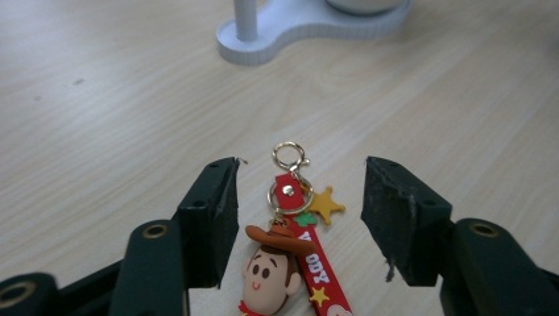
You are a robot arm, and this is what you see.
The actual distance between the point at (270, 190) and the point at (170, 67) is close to 14.9 cm.
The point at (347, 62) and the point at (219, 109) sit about 13.1 cm from each other.
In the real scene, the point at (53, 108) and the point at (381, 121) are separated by 26.0 cm, point to point.
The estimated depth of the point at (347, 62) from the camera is 27.1 cm.
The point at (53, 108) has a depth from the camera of 22.1 cm.
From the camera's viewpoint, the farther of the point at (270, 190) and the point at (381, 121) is the point at (381, 121).
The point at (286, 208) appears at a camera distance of 18.0 cm.
